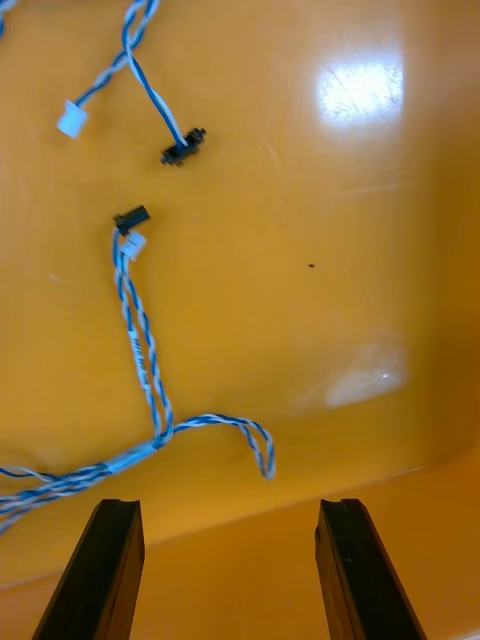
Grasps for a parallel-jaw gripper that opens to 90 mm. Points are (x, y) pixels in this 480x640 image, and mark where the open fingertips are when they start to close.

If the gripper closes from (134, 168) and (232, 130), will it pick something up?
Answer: Yes

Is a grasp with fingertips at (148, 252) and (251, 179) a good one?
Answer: No

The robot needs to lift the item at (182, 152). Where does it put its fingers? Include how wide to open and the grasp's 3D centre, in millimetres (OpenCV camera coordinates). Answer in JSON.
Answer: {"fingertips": [[116, 147], [240, 116]], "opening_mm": 39, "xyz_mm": [-16, -58, 121]}

